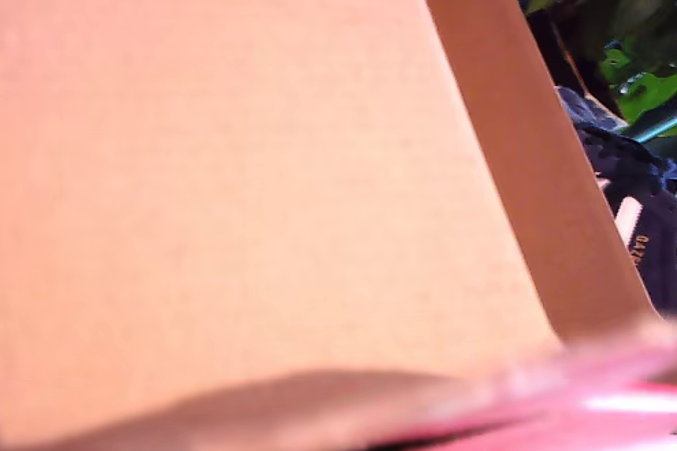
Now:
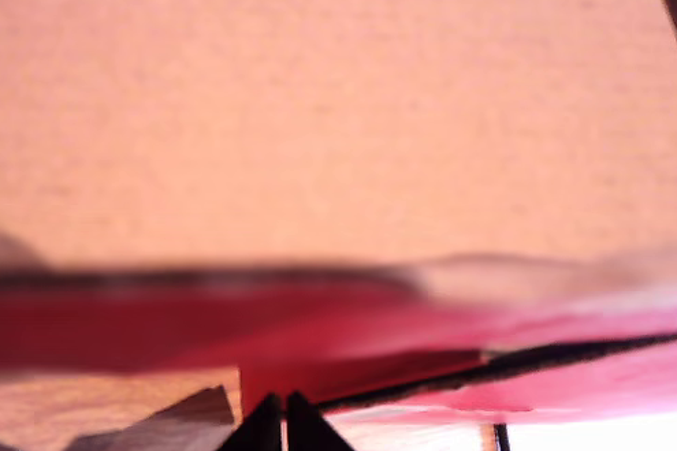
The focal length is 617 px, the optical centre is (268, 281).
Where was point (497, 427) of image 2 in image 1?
out of view
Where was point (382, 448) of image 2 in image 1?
out of view
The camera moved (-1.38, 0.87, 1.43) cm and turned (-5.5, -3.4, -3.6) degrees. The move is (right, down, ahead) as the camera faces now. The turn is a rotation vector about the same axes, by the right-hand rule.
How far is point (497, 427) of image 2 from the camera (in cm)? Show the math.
Same point in image 1: out of view, so can't triangulate
Estimated depth: about 24.2 cm
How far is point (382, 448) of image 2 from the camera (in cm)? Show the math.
Same point in image 1: out of view, so can't triangulate
Estimated depth: about 19.7 cm
